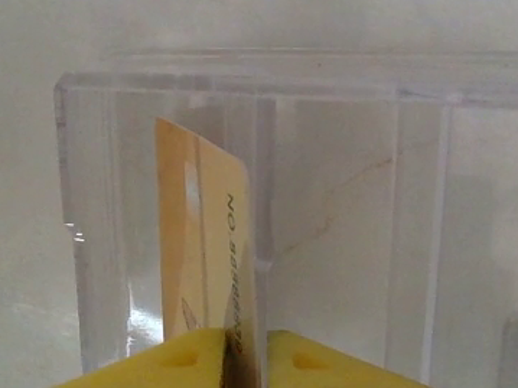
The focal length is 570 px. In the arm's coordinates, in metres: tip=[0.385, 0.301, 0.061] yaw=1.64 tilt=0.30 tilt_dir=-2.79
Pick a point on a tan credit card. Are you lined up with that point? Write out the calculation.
Tan credit card: at (204, 194)
Spot straight below the gripper: (246, 357)
Error right in the image ≈ -0.008 m
Error up in the image ≈ 0.027 m
Image right, in the arm's axes = (cos(yaw), sin(yaw)) = (cos(1.64), sin(1.64)) = (-0.069, 0.998)
Image up, in the arm's axes = (-sin(yaw), cos(yaw)) = (-0.998, -0.069)
Move = error right × image right + error up × image up = -0.008 × (-0.069, 0.998) + 0.027 × (-0.998, -0.069) = (-0.026, -0.010) m
New position = tip + move = (0.385, 0.301) + (-0.026, -0.010) = (0.359, 0.291) m
Distance to move = √((-0.026)² + (-0.010)²) = 0.028 m
Lined up (within 0.02 m)? 0.028 ≥ 0.02, so no
